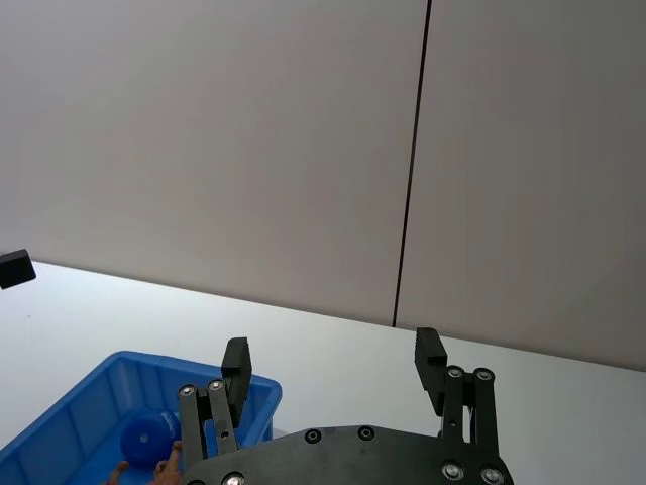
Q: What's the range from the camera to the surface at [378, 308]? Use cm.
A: It's roughly 57.7 cm from the lens.
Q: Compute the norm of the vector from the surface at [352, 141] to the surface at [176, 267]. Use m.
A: I get 0.363 m.
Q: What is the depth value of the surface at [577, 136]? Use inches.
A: Its depth is about 16.5 in.
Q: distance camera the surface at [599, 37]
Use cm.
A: It's 38.1 cm away.
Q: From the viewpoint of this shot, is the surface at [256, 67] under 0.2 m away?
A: no
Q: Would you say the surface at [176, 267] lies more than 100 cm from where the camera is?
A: no
